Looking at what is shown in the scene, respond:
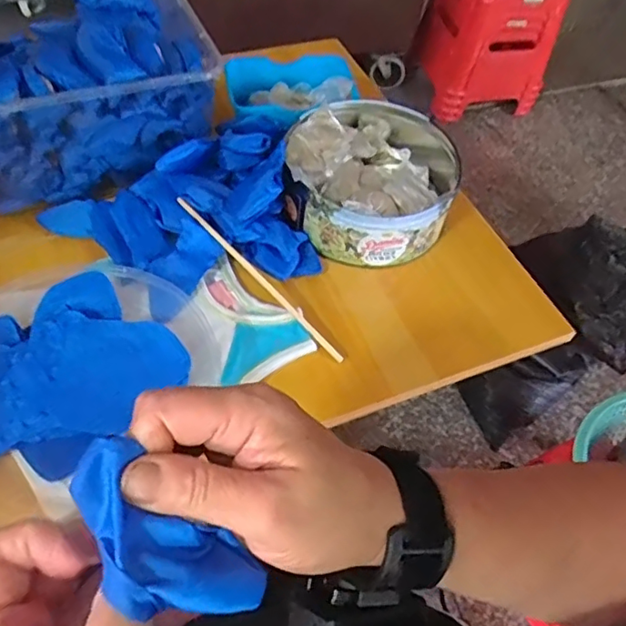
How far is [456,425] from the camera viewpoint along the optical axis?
100.2cm

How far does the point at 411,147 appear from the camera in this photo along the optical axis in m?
0.65

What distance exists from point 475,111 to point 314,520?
1.53 metres

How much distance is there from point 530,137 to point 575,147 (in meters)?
0.12

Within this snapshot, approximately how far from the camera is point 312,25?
1331mm

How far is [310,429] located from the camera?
237mm

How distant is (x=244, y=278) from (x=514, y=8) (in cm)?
112.2

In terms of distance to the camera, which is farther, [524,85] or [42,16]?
[524,85]

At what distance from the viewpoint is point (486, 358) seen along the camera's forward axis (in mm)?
522

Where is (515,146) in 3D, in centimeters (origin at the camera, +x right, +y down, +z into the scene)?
(52.4, -42.9, 144.8)

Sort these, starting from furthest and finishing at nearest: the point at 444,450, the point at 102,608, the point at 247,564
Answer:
the point at 444,450, the point at 247,564, the point at 102,608

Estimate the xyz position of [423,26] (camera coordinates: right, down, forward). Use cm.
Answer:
(27.4, -70.8, 138.6)

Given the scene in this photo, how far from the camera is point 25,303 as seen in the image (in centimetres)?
51.3

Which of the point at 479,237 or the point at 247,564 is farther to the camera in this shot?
the point at 479,237

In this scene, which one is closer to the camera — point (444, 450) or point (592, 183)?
point (444, 450)

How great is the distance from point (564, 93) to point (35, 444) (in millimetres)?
1611

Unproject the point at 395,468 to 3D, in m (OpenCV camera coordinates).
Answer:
(0.038, 0.071, 0.257)

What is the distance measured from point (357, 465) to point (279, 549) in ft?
0.16

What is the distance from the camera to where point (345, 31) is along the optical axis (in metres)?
1.36

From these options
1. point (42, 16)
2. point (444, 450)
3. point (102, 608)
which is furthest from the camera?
point (444, 450)

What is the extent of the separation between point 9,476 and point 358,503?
1.052 ft

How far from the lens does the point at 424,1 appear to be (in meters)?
1.30

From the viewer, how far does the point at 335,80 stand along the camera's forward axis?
2.146ft
